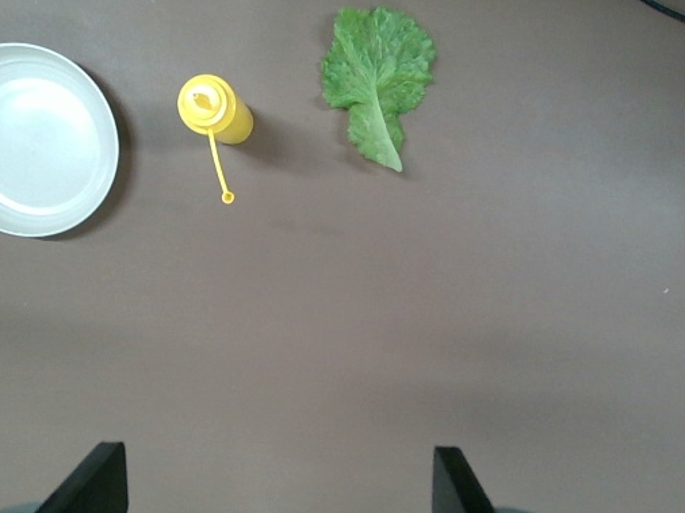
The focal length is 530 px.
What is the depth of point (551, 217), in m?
0.582
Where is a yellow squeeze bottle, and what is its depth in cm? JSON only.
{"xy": [211, 110], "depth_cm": 41.9}
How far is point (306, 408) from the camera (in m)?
0.621
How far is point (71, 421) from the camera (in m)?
0.626
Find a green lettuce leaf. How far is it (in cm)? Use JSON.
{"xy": [377, 76], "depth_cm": 54.0}
